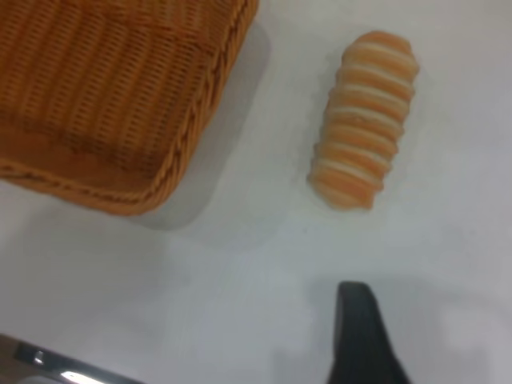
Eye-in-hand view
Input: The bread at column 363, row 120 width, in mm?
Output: Roughly 62 mm.
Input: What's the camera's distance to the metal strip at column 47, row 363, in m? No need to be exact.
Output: About 0.39 m from the camera.
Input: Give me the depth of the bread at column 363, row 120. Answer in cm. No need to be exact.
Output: 37 cm or so.
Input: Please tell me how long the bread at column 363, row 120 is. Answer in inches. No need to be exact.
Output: Looks like 6 in.
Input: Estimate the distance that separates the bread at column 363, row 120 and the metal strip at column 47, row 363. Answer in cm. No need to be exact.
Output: 31 cm or so.
